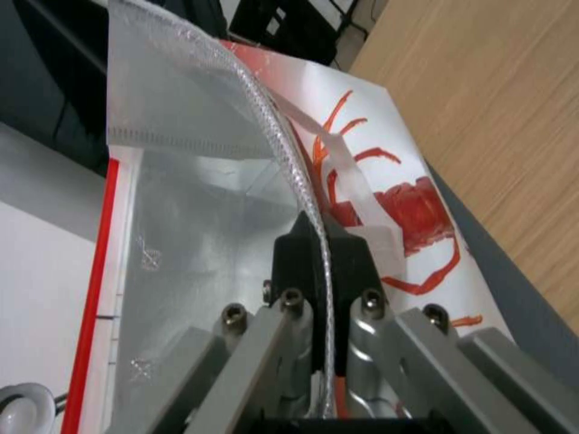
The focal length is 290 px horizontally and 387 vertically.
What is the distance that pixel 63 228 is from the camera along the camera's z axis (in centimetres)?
71.3

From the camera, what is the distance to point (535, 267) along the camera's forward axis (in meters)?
0.256

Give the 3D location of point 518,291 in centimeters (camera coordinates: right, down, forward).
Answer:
(20.5, 4.9, 26.0)

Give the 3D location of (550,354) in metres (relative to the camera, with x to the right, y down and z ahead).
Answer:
(0.205, 0.081, 0.230)

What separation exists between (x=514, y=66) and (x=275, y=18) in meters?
2.351

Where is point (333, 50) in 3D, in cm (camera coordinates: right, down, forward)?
(38.1, -112.4, 259.1)

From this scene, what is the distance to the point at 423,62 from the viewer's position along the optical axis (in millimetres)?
463

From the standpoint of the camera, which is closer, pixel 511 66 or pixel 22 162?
pixel 511 66

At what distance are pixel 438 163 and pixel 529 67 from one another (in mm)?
116

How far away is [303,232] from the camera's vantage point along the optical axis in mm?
120

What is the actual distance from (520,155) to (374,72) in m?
0.337

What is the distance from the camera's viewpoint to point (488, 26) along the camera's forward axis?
37.9 cm

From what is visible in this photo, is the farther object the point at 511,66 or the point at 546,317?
the point at 511,66

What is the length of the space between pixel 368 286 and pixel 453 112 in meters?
0.361

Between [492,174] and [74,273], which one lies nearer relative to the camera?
[492,174]

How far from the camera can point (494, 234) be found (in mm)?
293

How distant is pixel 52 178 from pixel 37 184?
0.122 feet

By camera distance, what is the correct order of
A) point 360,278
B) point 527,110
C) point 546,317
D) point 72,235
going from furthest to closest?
point 72,235 > point 527,110 > point 546,317 > point 360,278

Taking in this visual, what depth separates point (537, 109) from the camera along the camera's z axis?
295mm

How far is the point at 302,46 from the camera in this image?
8.227 feet

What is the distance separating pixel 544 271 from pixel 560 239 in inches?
0.93

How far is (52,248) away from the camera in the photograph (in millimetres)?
721

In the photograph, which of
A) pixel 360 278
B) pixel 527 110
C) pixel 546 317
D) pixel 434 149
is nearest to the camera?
pixel 360 278
